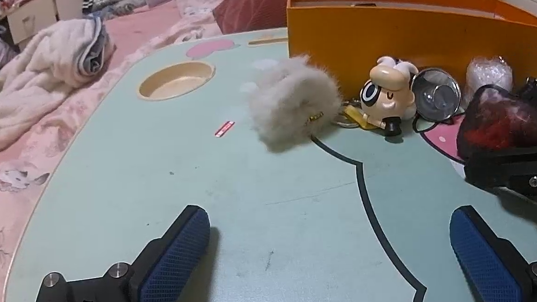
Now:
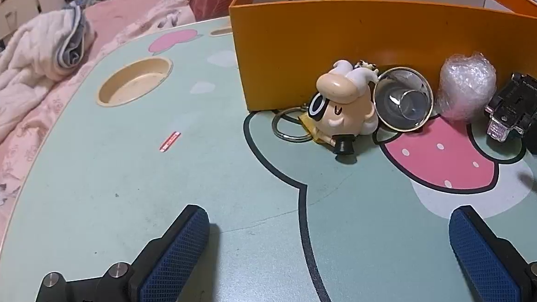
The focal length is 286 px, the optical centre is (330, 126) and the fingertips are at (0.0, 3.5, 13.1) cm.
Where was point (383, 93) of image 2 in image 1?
[418, 90]
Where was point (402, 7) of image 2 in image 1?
[434, 15]
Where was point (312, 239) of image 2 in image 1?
[373, 204]
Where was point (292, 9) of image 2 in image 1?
[346, 12]
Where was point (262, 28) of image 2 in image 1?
[316, 29]
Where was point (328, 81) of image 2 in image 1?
[380, 71]
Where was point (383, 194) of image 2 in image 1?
[428, 169]
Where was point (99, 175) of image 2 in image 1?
[148, 157]
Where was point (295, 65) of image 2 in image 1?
[345, 62]
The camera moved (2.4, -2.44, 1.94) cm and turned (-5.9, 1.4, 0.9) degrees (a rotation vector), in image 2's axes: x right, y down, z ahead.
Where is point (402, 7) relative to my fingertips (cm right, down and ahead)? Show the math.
In image 1: (434, 15)
Lens distortion: too large to triangulate
Depth ~ 13.5 cm
Right of the camera ~ 3.7 cm
Down from the camera ~ -6.1 cm
Offset = (right, down, depth) - fingertips = (3.7, -6.1, 13.5) - (0.0, 3.5, 13.1) = (3.7, -9.6, 0.4) cm
Between the fingers? no
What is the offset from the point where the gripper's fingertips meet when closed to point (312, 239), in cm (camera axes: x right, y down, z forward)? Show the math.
In image 1: (373, 204)
Lens distortion: small
With the camera's turn undone = (373, 204) rotated by (5.9, -1.4, -0.9) degrees = (366, 172)
Parallax in y = 172 - 239 = -67 px
Pixels from centre = 172 - 126 = 46 px
Depth = (focal length * move down - pixels from centre * move ahead) / parallax = (286 * (-2.44) - 46 * 1.94) / (-67) = (-697.84 - 89.24) / (-67) = -787.08 / (-67) = 11.7 cm
Right of the camera ~ -0.8 cm
Down from the camera ~ 4.9 cm
Offset = (right, down, depth) - fingertips = (-0.8, 4.9, 11.7) - (0.0, 3.5, 13.1) = (-0.8, 1.4, -1.4) cm
Between the fingers? maybe
